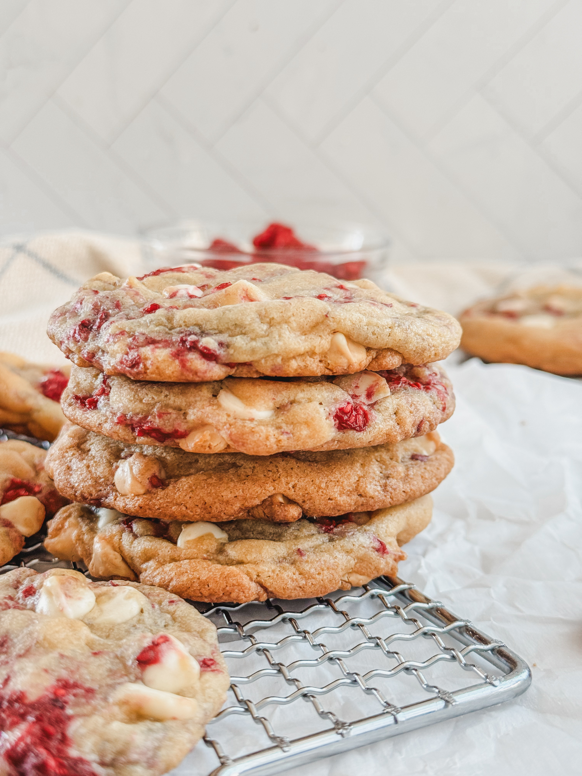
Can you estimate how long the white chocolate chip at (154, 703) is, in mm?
The longest visible dimension of the white chocolate chip at (154, 703) is 15 millimetres.
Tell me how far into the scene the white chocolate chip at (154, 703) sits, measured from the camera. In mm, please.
From the lens, the white chocolate chip at (154, 703) is about 197 millimetres away.
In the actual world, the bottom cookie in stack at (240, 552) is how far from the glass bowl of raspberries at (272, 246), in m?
From the bottom cookie in stack at (240, 552) to the glass bowl of raspberries at (272, 246) it is 0.180 metres.
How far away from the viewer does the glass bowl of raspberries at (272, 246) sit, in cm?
In this image, the depth of the glass bowl of raspberries at (272, 246) is roughly 40.2 centimetres.
